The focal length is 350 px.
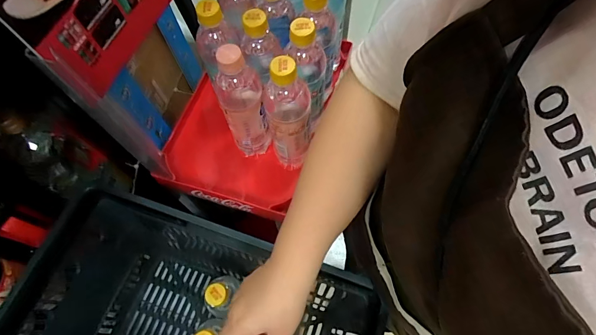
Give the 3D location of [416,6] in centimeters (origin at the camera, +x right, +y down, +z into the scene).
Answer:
(8.2, -11.1, 24.2)

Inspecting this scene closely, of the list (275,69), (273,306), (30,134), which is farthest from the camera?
(30,134)

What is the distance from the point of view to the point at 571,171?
0.513 ft

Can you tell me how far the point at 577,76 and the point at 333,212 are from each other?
21.1 cm

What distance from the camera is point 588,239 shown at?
6.05 inches

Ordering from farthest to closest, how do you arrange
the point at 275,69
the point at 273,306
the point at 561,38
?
the point at 275,69 > the point at 273,306 > the point at 561,38

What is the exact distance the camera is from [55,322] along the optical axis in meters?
0.526

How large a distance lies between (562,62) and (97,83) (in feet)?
1.326

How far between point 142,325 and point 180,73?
1.560ft

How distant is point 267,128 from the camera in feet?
1.729

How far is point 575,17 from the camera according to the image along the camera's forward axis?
0.461ft

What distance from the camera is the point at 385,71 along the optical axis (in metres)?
0.281

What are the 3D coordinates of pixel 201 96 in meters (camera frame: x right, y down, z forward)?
(-0.167, -0.123, 0.606)

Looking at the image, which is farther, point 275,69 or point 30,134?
point 30,134

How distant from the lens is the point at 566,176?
159 mm

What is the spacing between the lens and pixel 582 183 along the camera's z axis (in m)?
0.153

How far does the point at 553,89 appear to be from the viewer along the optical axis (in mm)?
156

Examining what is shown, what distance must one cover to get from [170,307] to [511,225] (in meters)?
0.682

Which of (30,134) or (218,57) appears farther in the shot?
(30,134)

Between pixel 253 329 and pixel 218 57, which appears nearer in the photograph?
pixel 253 329

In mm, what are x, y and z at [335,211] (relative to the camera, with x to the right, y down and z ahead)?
(35, 41, 323)

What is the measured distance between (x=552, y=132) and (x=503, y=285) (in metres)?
0.073

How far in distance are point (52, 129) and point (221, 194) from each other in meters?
0.250
